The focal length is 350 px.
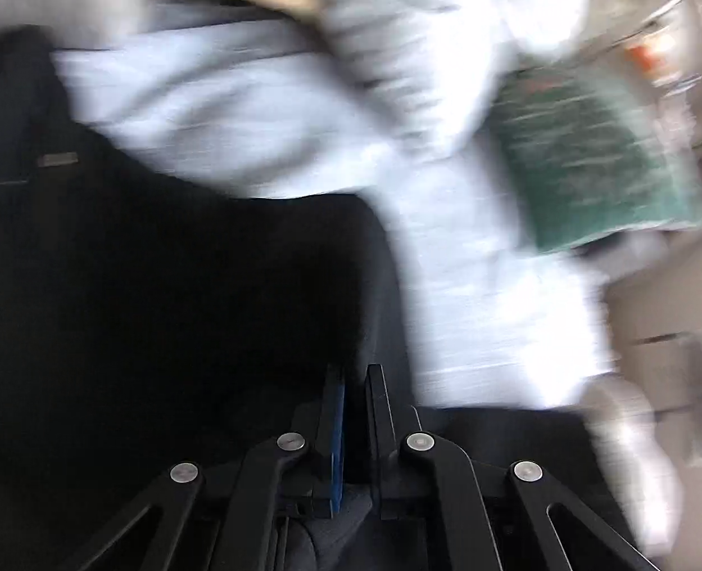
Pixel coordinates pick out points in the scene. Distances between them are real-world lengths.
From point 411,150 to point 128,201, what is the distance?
0.270 meters

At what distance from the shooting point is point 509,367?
295mm

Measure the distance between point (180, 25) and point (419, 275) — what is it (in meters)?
0.355

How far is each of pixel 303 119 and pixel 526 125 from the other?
32.8cm

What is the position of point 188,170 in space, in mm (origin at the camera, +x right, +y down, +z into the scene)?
(-119, -84, 224)

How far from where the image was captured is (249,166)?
0.782 ft

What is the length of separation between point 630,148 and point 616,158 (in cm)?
3.8

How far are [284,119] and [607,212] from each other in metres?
0.400

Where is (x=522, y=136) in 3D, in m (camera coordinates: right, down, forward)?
(0.240, -0.208, 0.410)

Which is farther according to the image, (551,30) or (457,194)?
(551,30)

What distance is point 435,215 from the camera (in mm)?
317

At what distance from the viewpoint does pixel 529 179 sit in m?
0.406

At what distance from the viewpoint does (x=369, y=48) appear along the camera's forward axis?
11.71 inches

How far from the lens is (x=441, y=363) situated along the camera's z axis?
253mm

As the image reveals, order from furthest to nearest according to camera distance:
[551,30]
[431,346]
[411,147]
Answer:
[551,30]
[411,147]
[431,346]

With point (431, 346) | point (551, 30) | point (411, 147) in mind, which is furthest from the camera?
point (551, 30)

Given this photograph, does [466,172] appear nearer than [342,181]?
No

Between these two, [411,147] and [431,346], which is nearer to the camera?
[431,346]

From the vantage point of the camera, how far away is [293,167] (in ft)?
0.822

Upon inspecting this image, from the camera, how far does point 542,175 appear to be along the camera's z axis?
15.52 inches

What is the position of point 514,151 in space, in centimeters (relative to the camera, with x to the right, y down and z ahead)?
(22.8, -18.6, 41.8)

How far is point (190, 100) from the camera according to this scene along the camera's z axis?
23.9 centimetres

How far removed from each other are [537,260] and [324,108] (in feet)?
1.057
